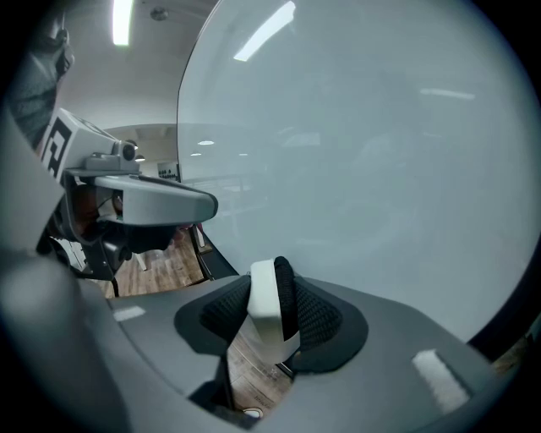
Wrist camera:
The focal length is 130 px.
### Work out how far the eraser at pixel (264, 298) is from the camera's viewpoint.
approximately 9.6 cm

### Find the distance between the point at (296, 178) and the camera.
approximately 10.3 cm

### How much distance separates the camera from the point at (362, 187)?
approximately 6.7 cm

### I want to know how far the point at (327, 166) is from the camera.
approximately 8.0 cm

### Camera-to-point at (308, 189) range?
approximately 9.6 cm

